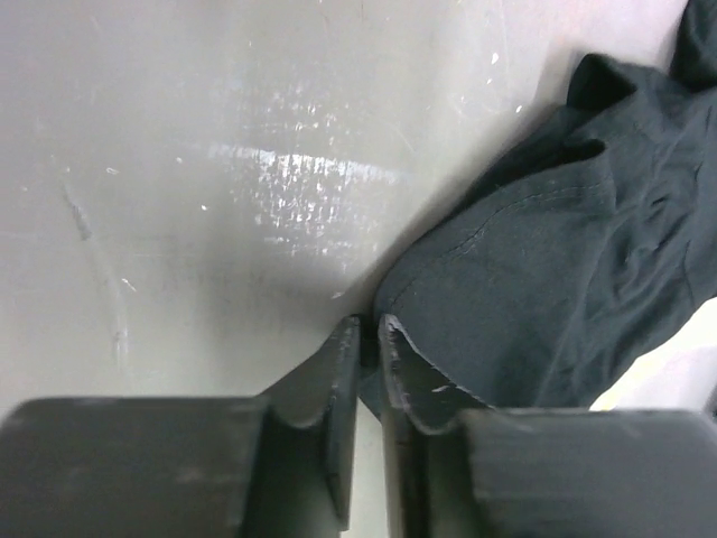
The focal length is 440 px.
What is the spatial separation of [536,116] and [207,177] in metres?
0.119

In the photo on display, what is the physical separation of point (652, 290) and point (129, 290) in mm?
252

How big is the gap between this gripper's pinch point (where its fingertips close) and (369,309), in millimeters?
6

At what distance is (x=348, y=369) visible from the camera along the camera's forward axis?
0.334 feet

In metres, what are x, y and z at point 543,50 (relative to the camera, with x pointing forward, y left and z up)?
(0.151, -0.063, 0.076)

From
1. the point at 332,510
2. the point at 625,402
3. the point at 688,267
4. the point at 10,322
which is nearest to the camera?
the point at 332,510

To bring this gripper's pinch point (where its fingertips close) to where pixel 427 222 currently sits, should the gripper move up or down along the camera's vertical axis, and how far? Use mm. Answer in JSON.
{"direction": "up", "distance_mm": 36}

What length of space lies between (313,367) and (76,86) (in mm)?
78

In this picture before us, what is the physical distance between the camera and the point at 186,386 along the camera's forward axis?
0.129 meters

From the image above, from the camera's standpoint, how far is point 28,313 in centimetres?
10.2

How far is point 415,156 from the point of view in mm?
140

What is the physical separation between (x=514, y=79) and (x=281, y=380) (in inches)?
4.97

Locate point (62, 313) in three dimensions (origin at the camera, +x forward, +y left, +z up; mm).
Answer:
(105, 73, -11)

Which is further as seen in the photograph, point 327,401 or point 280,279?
point 280,279

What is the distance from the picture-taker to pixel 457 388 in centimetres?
8.6

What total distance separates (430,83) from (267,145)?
5.5 cm

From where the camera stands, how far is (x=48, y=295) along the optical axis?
102 mm

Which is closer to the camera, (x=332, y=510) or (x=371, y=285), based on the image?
(x=332, y=510)

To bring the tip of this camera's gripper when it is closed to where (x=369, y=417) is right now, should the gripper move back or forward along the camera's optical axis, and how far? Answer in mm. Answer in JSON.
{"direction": "forward", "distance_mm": 24}

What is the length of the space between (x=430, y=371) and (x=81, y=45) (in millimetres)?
100

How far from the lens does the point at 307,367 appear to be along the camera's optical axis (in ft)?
0.324

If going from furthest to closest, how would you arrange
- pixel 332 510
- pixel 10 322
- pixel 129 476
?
pixel 10 322
pixel 332 510
pixel 129 476

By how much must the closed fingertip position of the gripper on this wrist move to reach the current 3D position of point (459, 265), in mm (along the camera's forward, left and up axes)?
(12, -34, 21)

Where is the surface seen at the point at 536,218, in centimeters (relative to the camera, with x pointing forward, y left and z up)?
(16.9, -6.7, 2.0)

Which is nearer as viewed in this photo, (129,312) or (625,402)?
(129,312)

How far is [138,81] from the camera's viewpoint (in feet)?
0.316

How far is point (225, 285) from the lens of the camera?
0.405 ft
